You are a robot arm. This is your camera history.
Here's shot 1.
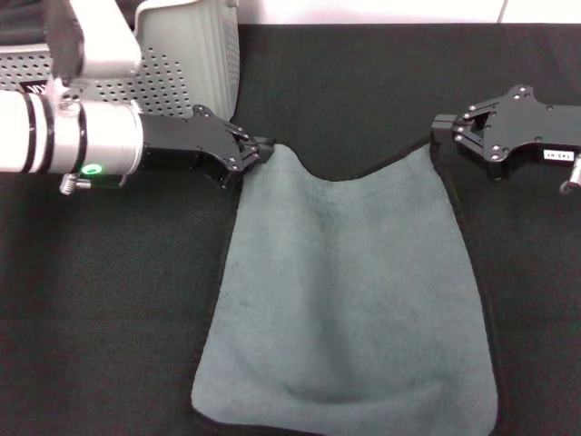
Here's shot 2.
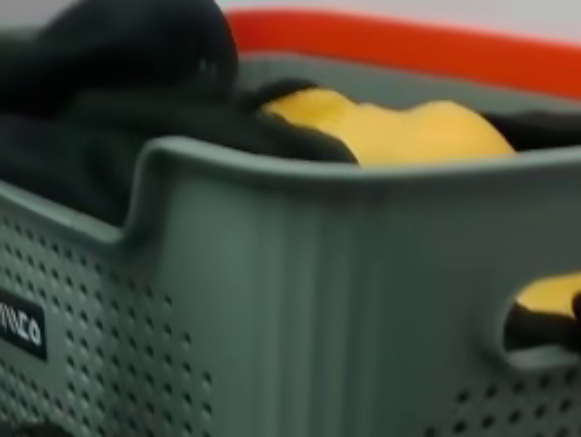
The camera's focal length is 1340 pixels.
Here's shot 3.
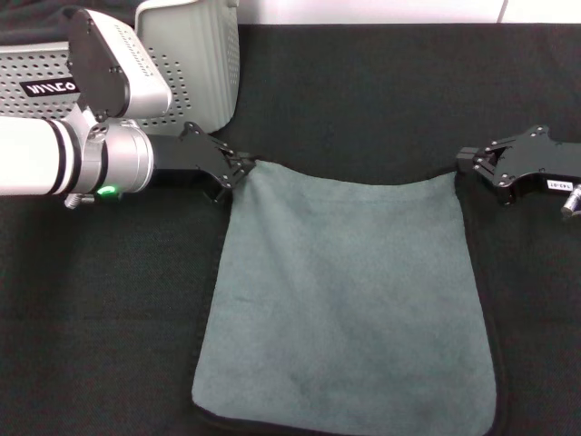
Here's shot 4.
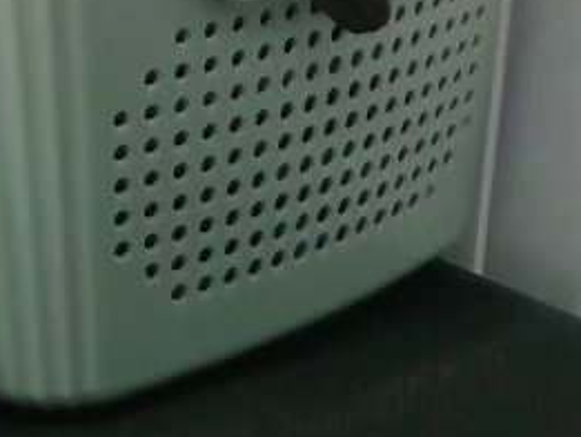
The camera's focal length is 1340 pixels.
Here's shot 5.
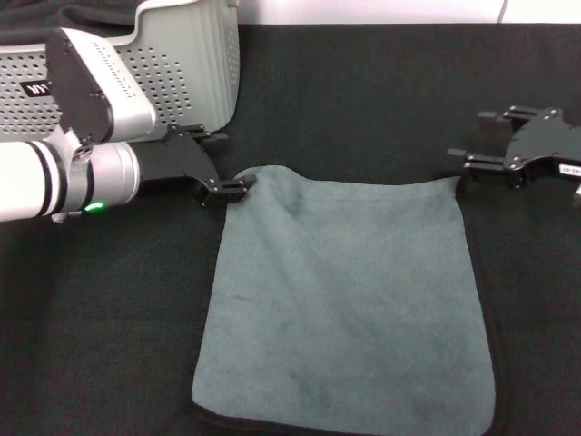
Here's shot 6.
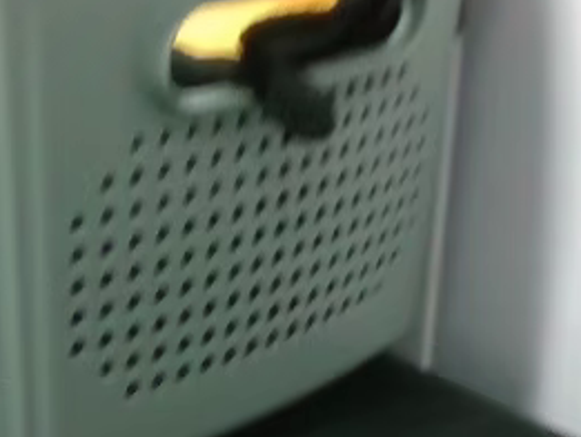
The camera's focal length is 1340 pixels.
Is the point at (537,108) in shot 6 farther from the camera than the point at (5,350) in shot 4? Yes
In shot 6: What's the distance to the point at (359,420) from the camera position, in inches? 19.7 inches
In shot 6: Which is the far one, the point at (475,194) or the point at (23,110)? The point at (475,194)
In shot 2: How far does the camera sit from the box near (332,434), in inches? 15.5 inches
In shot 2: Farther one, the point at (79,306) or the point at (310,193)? The point at (79,306)
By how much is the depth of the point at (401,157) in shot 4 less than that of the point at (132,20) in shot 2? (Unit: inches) 3.0 inches
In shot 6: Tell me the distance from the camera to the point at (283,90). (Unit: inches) 16.1 inches
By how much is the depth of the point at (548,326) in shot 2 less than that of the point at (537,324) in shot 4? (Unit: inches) 3.0 inches
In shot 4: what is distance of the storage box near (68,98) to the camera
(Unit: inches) 14.6 inches
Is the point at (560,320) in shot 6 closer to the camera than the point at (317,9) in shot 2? Yes
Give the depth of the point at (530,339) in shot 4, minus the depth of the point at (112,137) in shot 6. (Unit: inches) 3.8 inches
